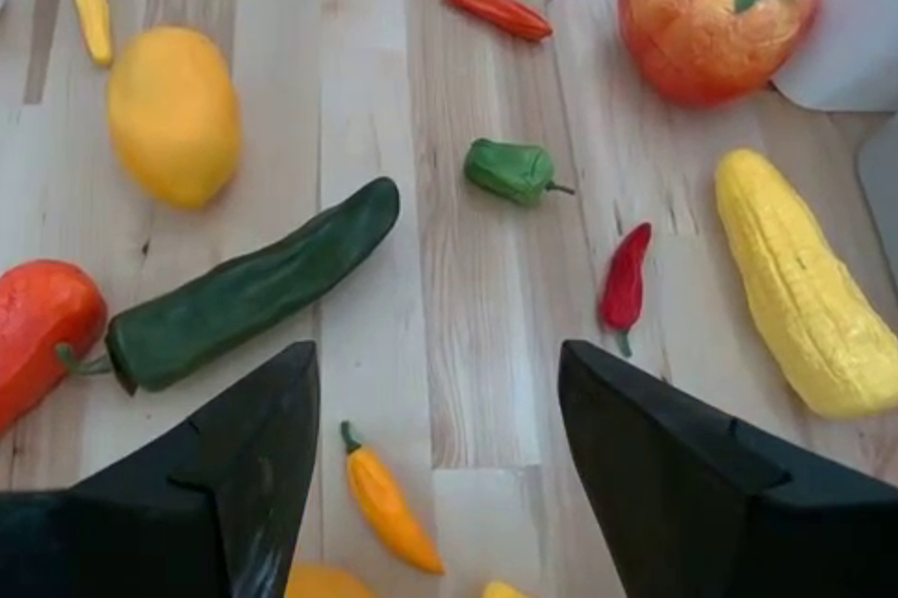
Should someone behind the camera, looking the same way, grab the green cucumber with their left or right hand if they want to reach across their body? right
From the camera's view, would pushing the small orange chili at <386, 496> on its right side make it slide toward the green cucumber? yes
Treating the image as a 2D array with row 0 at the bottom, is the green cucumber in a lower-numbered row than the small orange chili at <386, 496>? no
